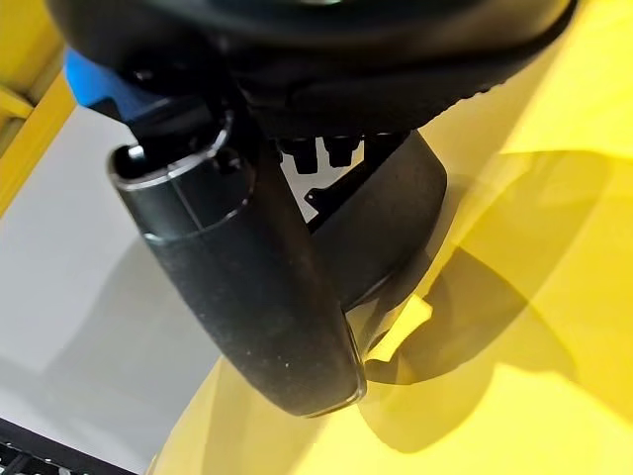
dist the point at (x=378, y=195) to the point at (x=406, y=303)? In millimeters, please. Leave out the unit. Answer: 42
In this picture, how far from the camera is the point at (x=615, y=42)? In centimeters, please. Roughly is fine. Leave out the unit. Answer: 10
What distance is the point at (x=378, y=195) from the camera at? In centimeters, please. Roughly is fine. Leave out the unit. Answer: 11
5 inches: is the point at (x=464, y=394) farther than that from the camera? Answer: no
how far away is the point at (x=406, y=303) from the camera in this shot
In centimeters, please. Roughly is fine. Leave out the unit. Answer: 11
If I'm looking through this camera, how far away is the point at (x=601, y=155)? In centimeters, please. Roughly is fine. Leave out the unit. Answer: 8
